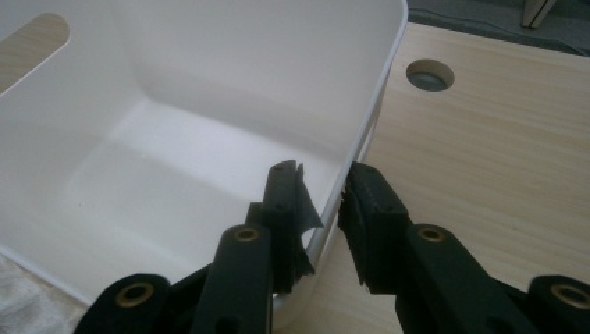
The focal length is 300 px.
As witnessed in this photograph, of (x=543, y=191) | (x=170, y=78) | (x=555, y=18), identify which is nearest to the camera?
(x=543, y=191)

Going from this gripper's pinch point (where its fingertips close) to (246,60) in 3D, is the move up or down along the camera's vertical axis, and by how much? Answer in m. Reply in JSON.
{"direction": "up", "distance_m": 0.094}

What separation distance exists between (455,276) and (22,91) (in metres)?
0.291

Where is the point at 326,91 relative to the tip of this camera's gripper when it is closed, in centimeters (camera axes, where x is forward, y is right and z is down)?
(12.4, 1.6, -6.6)

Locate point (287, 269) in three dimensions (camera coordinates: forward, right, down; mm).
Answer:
(75, -2, 25)

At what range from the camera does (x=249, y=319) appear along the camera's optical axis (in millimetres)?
48

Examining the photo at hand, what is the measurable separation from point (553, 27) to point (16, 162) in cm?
174.7

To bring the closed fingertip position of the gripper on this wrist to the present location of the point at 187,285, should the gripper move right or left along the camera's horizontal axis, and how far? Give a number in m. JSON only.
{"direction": "left", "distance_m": 0.032}

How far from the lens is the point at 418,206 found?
246 mm

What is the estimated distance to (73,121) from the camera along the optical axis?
259mm

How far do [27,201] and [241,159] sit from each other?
0.552ft

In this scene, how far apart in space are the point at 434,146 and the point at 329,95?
113mm

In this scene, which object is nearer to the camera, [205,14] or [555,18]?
[205,14]

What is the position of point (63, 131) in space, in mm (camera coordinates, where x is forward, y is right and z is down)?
(255, -196, -30)

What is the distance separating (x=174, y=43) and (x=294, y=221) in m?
0.249

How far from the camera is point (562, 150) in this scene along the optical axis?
265 millimetres

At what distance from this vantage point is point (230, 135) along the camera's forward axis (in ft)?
0.923

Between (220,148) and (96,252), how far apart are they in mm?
126

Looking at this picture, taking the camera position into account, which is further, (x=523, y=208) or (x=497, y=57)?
(x=497, y=57)

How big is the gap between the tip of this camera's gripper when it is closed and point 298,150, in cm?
15.8

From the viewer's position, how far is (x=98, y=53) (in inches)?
10.11

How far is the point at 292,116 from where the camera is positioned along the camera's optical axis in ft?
0.873

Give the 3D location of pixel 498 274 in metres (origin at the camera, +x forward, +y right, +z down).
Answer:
(0.216, 0.147, 0.078)

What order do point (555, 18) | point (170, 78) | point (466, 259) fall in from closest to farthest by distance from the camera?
1. point (466, 259)
2. point (170, 78)
3. point (555, 18)

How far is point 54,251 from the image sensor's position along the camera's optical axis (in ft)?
0.695

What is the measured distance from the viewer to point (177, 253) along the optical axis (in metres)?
0.230

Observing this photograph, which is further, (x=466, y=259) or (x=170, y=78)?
(x=170, y=78)
